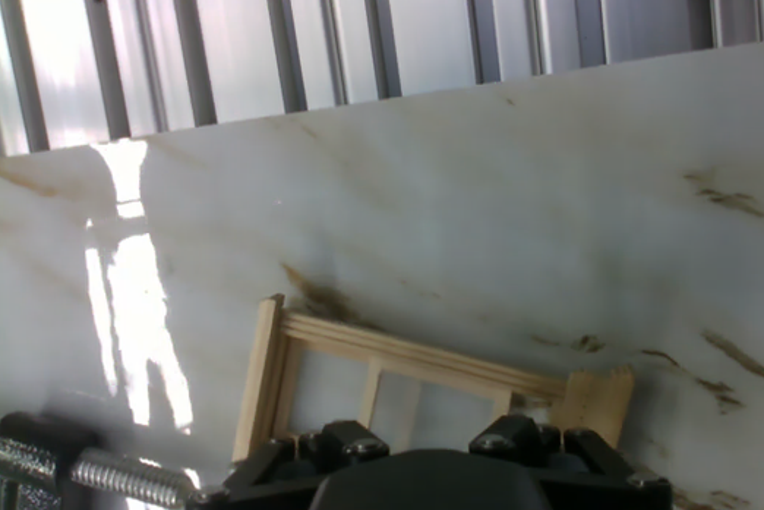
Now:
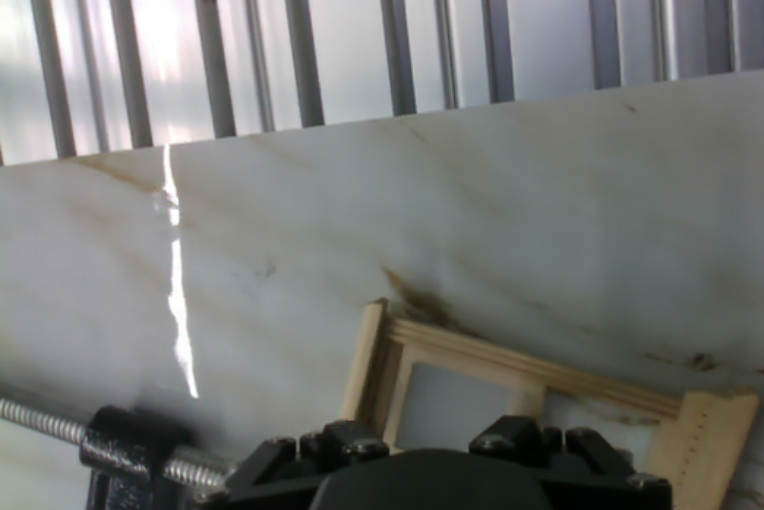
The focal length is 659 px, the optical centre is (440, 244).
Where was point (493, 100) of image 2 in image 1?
[383, 96]
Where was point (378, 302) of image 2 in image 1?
[273, 298]
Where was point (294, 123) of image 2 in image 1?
[188, 123]
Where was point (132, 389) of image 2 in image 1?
[39, 394]
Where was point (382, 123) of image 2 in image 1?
[274, 121]
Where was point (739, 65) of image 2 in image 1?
[610, 59]
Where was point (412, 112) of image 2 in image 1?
[303, 109]
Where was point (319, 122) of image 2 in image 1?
[212, 121]
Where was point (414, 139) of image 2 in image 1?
[307, 136]
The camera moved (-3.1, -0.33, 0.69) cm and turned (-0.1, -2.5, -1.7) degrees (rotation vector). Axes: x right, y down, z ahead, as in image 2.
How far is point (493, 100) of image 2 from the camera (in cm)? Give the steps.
In image 1: (383, 96)
Lens distortion: small
Corrected for the turn = (383, 96) rotated by (0.1, 2.5, 1.7) degrees = (416, 94)
Shift in x = 416 - 493 = -77 px
Pixels from centre = 416 - 440 = -24 px
Depth = (focal length * move right - pixels from centre * move ahead) / shift = (659 * (-3.1) - (-24) * 0.69) / (-77) = (-2042.9 - (-16.56)) / (-77) = -2026.34 / (-77) = 26.3 cm
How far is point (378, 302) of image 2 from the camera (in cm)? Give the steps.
In image 1: (273, 298)
Lens distortion: small
Corrected for the turn = (273, 298) rotated by (0.1, 2.5, 1.7) degrees = (302, 292)
Shift in x = 302 - 378 = -76 px
Pixels from centre = 302 - 440 = -138 px
Depth = (focal length * move right - pixels from centre * move ahead) / shift = (659 * (-3.1) - (-138) * 0.69) / (-76) = (-2042.9 - (-95.22)) / (-76) = -1947.68 / (-76) = 25.6 cm
